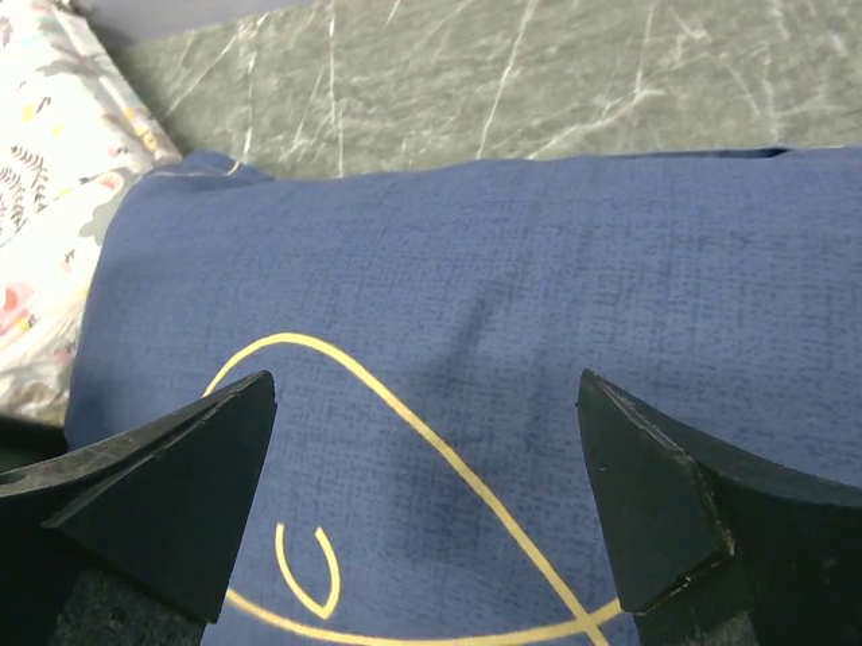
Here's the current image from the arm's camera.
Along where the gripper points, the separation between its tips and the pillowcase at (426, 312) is 49 millimetres.
